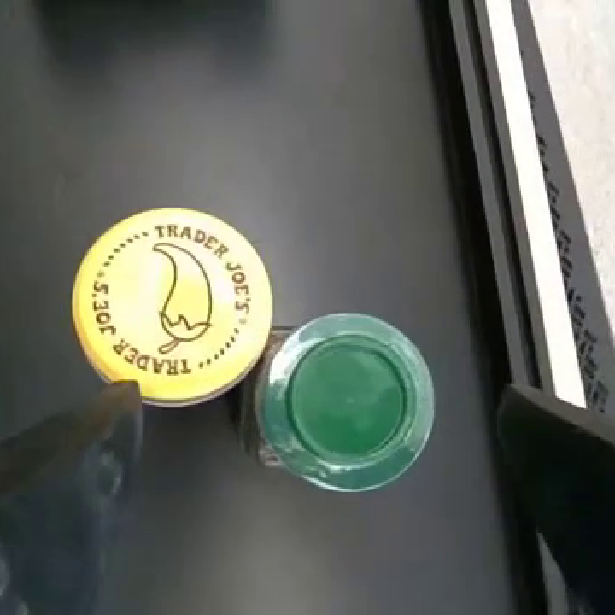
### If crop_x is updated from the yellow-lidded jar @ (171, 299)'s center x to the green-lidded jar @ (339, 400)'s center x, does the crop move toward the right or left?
Right

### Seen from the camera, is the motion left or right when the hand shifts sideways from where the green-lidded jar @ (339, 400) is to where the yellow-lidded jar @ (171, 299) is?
Left

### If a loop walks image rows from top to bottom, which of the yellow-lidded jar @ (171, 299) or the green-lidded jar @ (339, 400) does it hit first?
The yellow-lidded jar

